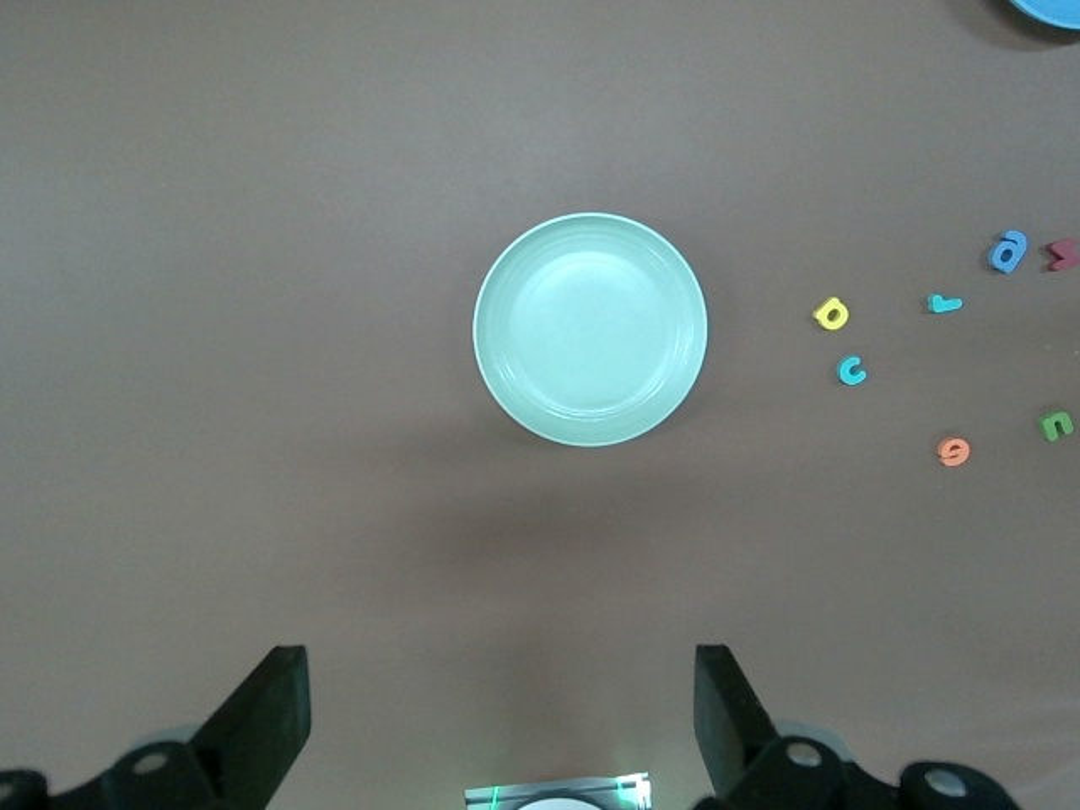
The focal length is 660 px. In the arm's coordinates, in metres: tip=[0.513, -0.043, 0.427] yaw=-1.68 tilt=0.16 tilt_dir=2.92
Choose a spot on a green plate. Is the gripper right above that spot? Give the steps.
Green plate: at (589, 329)
Spot straight below the gripper: (541, 362)
Offset right in the picture ≈ 0.043 m
Offset up in the picture ≈ 0.028 m
Picture right, in the arm's axes = (cos(yaw), sin(yaw)) = (cos(-1.68), sin(-1.68)) = (-0.109, -0.994)
Picture up, in the arm's axes = (-sin(yaw), cos(yaw)) = (0.994, -0.109)
Move = offset right * picture right + offset up * picture up = 0.043 * (-0.109, -0.994) + 0.028 * (0.994, -0.109) = (0.023, -0.046) m
Goal = tip + move = (0.513, -0.043) + (0.023, -0.046) = (0.536, -0.089) m
Length of the move = sqrt(0.023^2 + (-0.046)^2) = 0.051 m
Lined up (within 0.02 m)? 0.051 >= 0.02, so no
